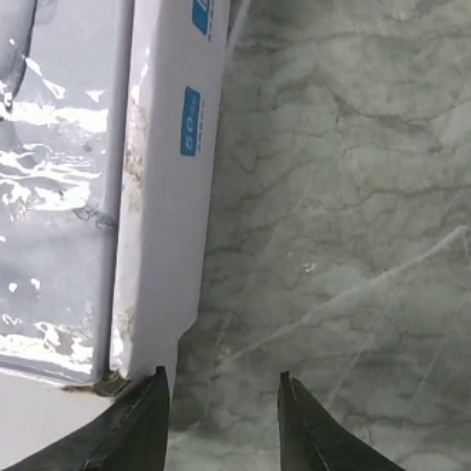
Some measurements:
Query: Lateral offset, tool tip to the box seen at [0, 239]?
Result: Left 48 millimeters.
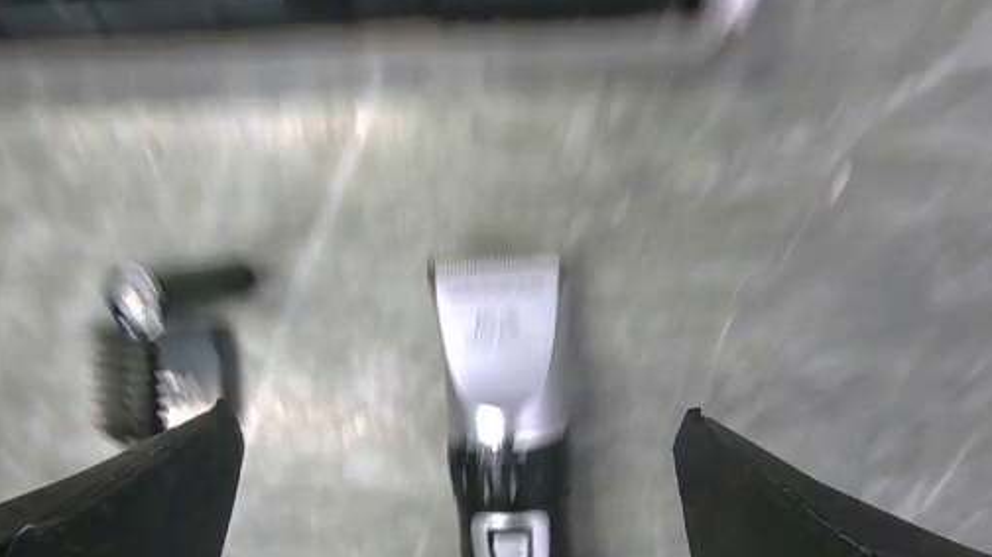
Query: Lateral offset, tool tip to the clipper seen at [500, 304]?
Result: Right 10 millimeters.
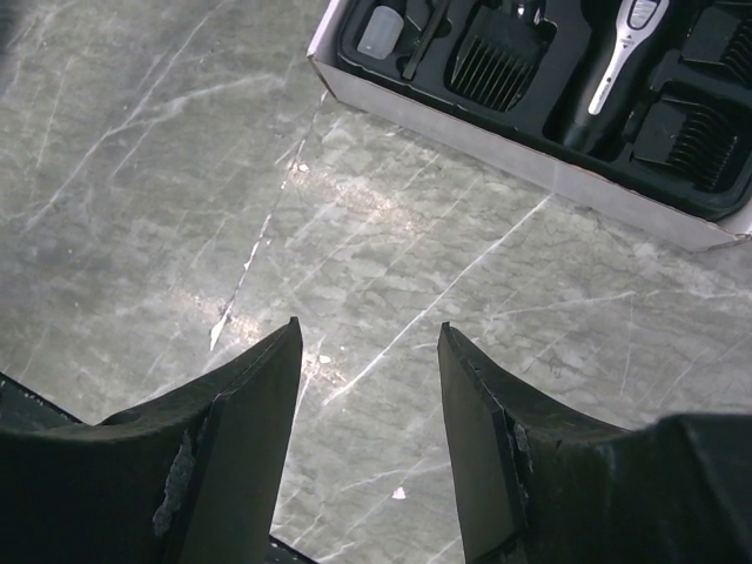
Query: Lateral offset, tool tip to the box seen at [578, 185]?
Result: Right 121 millimeters.
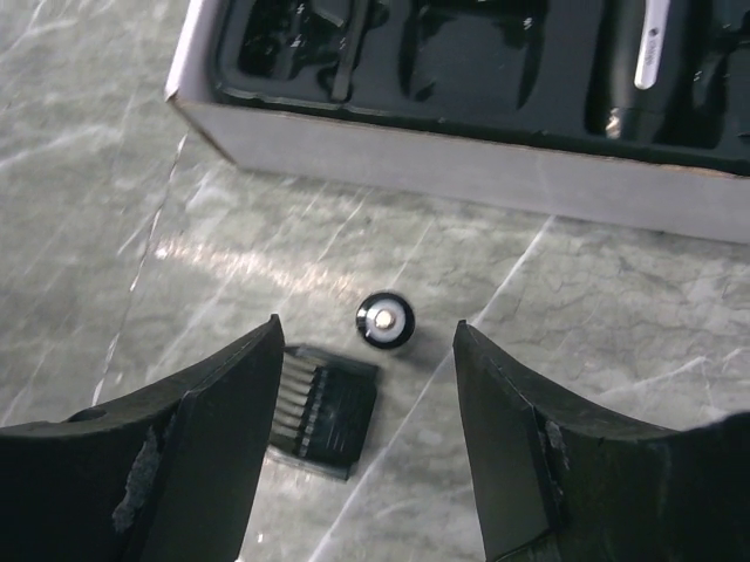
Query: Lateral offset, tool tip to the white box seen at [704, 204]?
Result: Right 124 millimeters.
